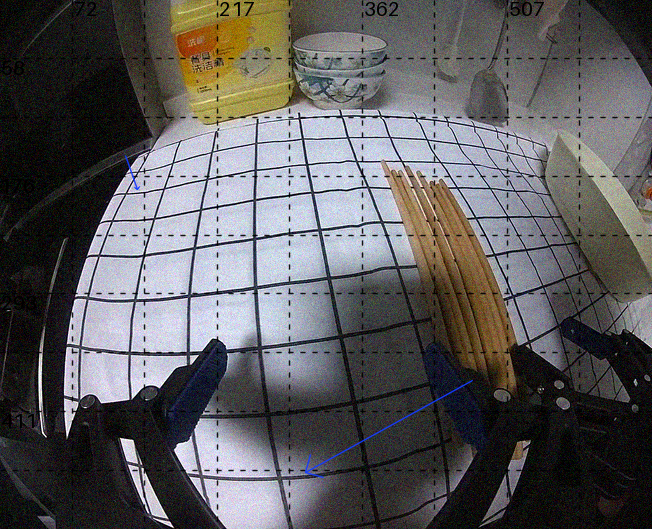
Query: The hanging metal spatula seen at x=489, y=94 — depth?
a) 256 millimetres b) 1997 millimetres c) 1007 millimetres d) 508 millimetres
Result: a
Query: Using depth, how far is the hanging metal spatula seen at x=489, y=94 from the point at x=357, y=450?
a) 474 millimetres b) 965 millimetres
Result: a
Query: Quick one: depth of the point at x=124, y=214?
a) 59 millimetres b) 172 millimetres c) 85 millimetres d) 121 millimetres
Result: b
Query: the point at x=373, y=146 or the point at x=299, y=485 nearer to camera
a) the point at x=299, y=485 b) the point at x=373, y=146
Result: a
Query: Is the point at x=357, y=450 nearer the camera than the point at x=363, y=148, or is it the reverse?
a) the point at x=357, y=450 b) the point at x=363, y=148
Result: a
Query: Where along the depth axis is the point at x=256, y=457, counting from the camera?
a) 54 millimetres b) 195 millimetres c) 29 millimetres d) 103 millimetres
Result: d
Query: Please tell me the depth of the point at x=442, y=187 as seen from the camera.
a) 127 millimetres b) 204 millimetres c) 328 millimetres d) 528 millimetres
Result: b
